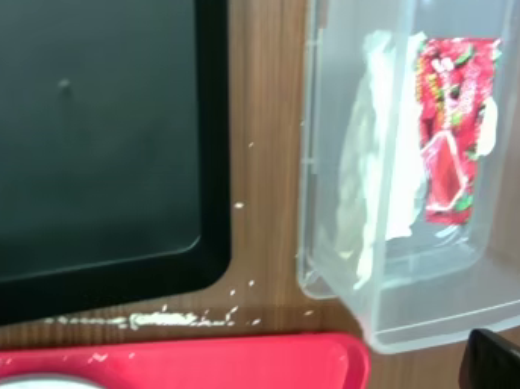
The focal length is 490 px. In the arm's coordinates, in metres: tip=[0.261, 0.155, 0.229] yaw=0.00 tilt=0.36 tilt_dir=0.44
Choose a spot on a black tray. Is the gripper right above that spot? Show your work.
Black tray: at (38, 23)
Spot straight below the gripper: (103, 126)
Error right in the image: about -0.033 m
Error up in the image: about 0.062 m
Image right, in the arm's axes = (cos(yaw), sin(yaw)) = (cos(0.00), sin(0.00)) = (1.000, 0.000)
Image up, in the arm's axes = (-sin(yaw), cos(yaw)) = (0.000, 1.000)
Move = error right * image right + error up * image up = -0.033 * (1.000, 0.000) + 0.062 * (0.000, 1.000) = (-0.033, 0.062) m
Target = tip + move = (0.261, 0.155) + (-0.033, 0.062) = (0.228, 0.217) m
Distance to move = sqrt((-0.033)^2 + 0.062^2) = 0.070 m
Lined up (within 0.02 m)? 0.070 >= 0.02, so no
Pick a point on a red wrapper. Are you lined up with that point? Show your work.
Red wrapper: at (457, 59)
Spot straight below the gripper: (103, 126)
Error right in the image: about 0.234 m
Error up in the image: about 0.042 m
Image right, in the arm's axes = (cos(yaw), sin(yaw)) = (cos(0.00), sin(0.00)) = (1.000, 0.000)
Image up, in the arm's axes = (-sin(yaw), cos(yaw)) = (0.000, 1.000)
Move = error right * image right + error up * image up = 0.234 * (1.000, 0.000) + 0.042 * (0.000, 1.000) = (0.234, 0.042) m
Target = tip + move = (0.261, 0.155) + (0.234, 0.042) = (0.495, 0.197) m
Distance to move = sqrt(0.234^2 + 0.042^2) = 0.238 m
Lined up (within 0.02 m)? 0.238 >= 0.02, so no
